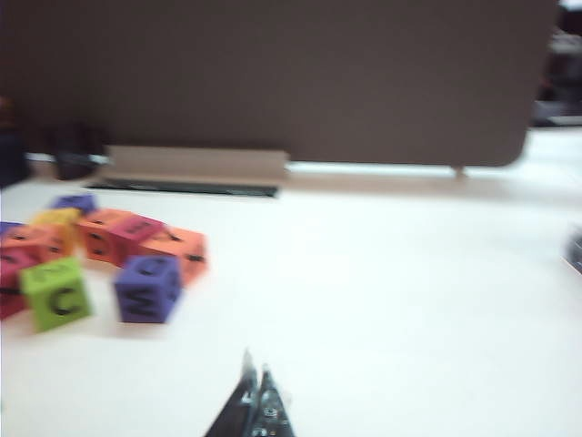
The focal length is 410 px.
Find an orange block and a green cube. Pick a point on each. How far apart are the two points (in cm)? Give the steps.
Orange block: at (186, 245), depth ≈ 46.6 cm
Green cube: at (53, 289), depth ≈ 40.2 cm
Difference across the image ≈ 11.8 cm
Depth difference = 46.6 - 40.2 = 6.4 cm
Total distance = sqrt(difference across the image^2 + depth difference^2) = sqrt(11.8^2 + 6.4^2) = 13.4 cm
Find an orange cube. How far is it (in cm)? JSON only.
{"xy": [41, 241], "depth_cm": 48.1}
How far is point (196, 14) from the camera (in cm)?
70.5
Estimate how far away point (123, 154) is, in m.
0.82
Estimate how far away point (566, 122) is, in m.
1.06
